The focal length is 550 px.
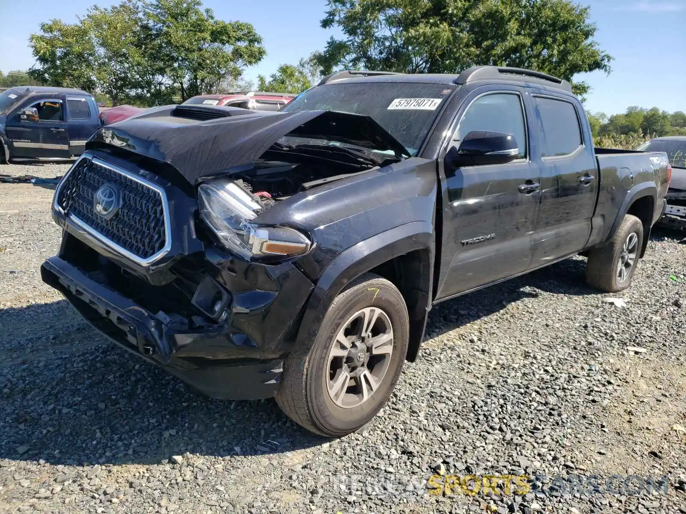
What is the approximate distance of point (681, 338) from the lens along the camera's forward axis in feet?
15.3

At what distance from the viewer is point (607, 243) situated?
5.46m

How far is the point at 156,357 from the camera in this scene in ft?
8.04

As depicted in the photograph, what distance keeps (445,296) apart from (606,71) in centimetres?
2893

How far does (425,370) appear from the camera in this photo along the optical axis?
12.4 ft

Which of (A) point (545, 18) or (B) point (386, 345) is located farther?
(A) point (545, 18)

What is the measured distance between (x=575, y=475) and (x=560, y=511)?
32 centimetres

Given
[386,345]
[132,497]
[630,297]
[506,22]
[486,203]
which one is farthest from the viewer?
[506,22]

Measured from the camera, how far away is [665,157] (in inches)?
242

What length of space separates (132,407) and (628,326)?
13.6ft

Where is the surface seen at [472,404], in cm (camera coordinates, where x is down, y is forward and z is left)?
(92, 339, -81)

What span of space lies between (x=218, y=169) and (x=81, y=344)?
1962 millimetres

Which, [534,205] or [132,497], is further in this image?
[534,205]

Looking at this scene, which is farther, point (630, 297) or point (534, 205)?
point (630, 297)

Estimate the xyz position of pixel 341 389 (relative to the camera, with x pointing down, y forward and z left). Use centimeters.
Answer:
(70, 289, 1)

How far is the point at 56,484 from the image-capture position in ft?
8.06

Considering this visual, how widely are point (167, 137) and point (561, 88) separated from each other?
11.9 feet

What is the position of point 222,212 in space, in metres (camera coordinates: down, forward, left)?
(-0.20, 2.47, 0.55)

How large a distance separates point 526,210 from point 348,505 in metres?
2.48

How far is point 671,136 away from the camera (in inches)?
416

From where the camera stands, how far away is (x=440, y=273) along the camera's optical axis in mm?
3400

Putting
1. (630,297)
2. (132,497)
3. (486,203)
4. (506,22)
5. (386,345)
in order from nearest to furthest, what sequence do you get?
(132,497), (386,345), (486,203), (630,297), (506,22)

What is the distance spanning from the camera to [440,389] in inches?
139
